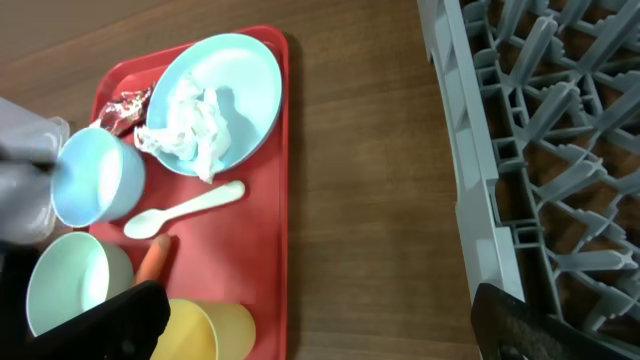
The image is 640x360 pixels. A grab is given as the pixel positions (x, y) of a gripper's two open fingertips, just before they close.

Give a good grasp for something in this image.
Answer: [[184, 196], [189, 224]]

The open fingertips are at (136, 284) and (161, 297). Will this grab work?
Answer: No

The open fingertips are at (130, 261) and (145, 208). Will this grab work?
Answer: No

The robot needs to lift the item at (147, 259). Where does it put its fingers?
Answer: [[143, 246], [183, 271]]

